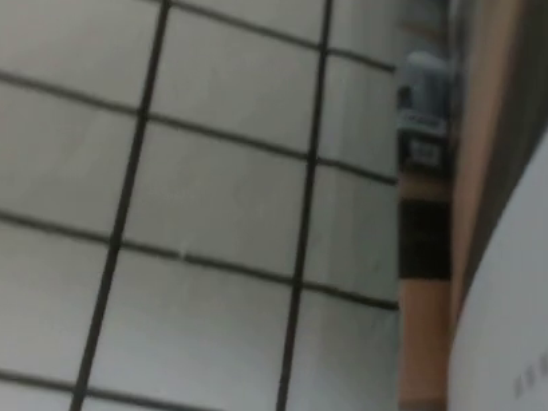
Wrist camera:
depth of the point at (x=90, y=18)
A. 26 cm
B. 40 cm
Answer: A.
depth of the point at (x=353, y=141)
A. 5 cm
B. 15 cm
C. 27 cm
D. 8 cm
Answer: C.
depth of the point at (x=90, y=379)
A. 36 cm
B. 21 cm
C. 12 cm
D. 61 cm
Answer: B.
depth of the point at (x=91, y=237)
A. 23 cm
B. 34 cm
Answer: A.
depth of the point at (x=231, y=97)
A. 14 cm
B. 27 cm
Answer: B.
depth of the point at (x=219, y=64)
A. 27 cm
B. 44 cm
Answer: A.
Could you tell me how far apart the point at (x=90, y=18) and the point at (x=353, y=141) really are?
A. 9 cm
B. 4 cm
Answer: A.
